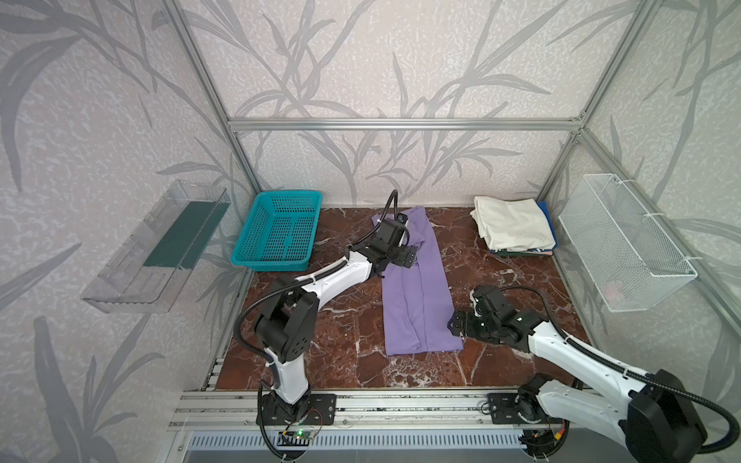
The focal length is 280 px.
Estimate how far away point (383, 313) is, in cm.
91.9
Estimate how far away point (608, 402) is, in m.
0.519
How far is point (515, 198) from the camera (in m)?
1.261
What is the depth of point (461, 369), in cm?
82.0
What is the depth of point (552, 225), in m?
1.062
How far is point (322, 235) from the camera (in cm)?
114.6
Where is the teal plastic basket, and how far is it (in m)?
(279, 234), 1.143 m
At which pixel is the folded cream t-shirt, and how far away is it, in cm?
(520, 224), 106.1 cm
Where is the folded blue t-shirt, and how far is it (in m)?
(543, 205), 1.203 m
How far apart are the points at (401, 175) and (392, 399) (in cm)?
79.4
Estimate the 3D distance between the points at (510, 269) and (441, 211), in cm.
36.9
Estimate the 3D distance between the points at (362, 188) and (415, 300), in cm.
53.8
